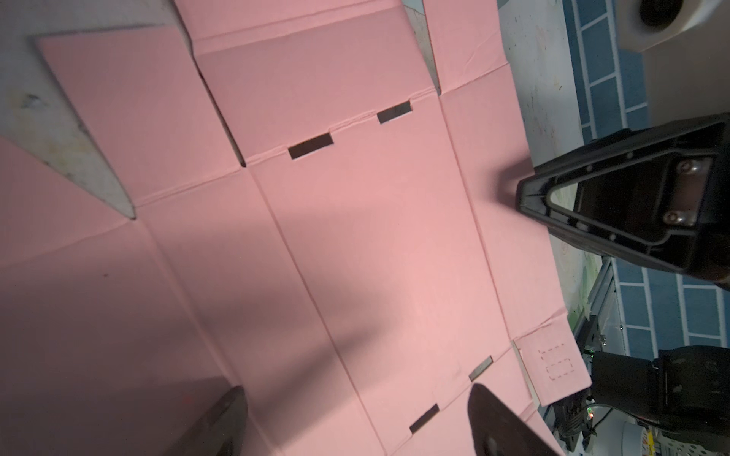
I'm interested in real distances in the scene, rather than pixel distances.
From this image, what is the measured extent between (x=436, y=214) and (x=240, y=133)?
0.107 meters

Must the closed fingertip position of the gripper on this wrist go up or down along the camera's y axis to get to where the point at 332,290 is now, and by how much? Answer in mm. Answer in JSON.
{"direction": "up", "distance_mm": 32}

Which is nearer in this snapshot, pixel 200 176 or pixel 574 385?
pixel 200 176

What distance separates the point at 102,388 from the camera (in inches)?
3.03

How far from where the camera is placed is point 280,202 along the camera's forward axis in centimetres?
11.0

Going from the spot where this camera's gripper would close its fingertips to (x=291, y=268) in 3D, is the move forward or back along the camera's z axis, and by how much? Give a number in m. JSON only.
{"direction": "forward", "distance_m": 0.019}

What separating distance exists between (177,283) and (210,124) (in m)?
0.057

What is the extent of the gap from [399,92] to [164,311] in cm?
14.4

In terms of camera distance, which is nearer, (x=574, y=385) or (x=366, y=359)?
(x=366, y=359)

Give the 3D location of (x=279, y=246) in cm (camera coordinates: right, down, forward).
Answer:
(-3.3, -0.1, 11.0)

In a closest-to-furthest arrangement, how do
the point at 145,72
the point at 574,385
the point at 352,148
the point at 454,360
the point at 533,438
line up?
the point at 533,438
the point at 145,72
the point at 352,148
the point at 454,360
the point at 574,385

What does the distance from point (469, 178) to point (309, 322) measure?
0.123m

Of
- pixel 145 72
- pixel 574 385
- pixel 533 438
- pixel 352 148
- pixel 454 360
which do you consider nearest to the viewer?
pixel 533 438

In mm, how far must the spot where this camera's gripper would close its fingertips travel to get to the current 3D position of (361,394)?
36

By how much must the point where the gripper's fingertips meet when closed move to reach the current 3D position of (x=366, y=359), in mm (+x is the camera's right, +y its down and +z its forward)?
(7, 1, 35)

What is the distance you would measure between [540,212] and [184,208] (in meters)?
0.164

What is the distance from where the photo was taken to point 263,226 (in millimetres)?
107

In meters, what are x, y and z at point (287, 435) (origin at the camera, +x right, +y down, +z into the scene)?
(-0.028, 0.073, 0.108)

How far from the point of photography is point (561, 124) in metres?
0.385

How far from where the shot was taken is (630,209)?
135mm

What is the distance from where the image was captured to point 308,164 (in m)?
0.116

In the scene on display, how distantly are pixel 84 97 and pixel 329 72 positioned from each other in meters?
0.091

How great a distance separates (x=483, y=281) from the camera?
16.6cm

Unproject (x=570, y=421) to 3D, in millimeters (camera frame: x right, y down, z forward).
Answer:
(254, 189, 300)

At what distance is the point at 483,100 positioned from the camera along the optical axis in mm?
157

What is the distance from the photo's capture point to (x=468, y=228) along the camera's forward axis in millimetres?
159

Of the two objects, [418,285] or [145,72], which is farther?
[418,285]
